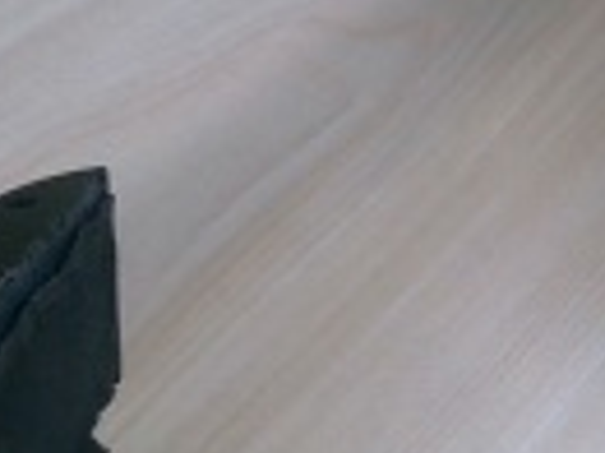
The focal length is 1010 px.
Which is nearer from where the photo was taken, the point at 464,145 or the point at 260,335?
the point at 260,335

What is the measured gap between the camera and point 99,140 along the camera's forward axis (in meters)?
0.232

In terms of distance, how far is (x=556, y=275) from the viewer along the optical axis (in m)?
0.254

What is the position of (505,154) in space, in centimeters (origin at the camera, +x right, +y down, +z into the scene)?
(5.3, -1.9, 26.0)

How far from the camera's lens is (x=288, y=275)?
0.235 metres

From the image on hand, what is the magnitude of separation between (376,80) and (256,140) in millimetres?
37

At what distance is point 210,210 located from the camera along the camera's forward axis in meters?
0.235

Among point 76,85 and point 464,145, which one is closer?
point 76,85

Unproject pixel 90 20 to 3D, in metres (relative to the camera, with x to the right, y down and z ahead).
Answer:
(-0.050, -0.049, 0.240)

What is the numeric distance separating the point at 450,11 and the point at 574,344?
0.309ft

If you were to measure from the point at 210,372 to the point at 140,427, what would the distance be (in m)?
0.019

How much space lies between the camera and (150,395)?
219mm

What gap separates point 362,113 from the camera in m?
0.252

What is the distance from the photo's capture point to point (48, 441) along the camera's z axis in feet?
0.275

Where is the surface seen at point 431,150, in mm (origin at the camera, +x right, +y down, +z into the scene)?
(33, -20, 255)

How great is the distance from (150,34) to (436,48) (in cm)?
7.5

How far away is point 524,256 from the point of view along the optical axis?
25.3 centimetres

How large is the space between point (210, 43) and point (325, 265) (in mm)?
62

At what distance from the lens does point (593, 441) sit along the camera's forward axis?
0.243 metres

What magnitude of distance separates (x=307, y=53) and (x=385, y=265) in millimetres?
58
